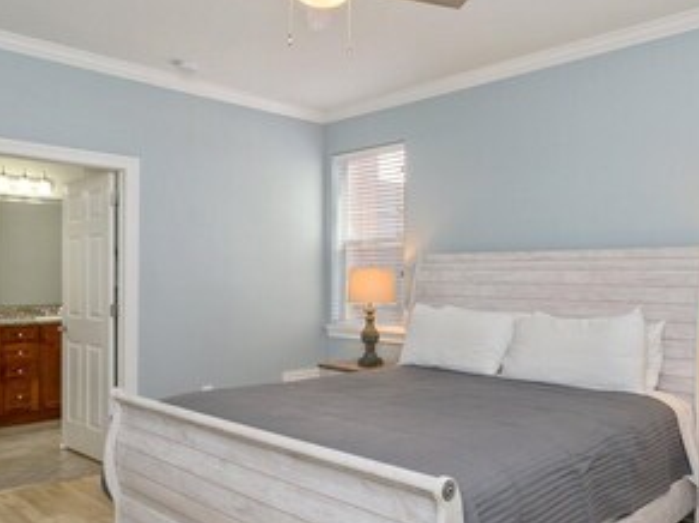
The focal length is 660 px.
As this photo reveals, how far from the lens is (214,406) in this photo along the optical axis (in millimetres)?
2914

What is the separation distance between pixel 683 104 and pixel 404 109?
2.14 m

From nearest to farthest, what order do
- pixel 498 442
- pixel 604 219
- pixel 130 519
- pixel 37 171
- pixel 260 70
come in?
1. pixel 498 442
2. pixel 130 519
3. pixel 604 219
4. pixel 260 70
5. pixel 37 171

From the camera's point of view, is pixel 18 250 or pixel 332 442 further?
pixel 18 250

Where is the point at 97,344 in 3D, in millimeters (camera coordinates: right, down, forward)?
(-1746, 593, 4894)

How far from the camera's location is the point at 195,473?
2.70 m

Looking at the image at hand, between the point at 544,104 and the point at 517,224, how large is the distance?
779 millimetres

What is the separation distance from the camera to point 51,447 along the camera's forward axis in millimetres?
5302

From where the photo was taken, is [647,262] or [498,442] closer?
[498,442]

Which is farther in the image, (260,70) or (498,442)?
(260,70)

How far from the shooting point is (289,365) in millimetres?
5492

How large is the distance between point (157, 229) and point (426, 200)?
6.26ft

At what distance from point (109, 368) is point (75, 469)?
716mm

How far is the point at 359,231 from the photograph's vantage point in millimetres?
5540

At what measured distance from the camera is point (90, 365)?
16.3 ft

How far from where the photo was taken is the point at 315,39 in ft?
13.3

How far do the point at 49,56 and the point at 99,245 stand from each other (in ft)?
4.21

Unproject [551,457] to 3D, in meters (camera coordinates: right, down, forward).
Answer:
(0.70, 0.68, 2.22)

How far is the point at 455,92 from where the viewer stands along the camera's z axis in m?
4.69

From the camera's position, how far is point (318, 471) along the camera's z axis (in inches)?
84.8

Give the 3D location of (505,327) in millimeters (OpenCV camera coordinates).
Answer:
(925, 388, 3783)

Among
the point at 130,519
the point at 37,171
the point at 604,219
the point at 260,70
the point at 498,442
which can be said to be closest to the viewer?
the point at 498,442

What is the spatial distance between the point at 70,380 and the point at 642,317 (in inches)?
163
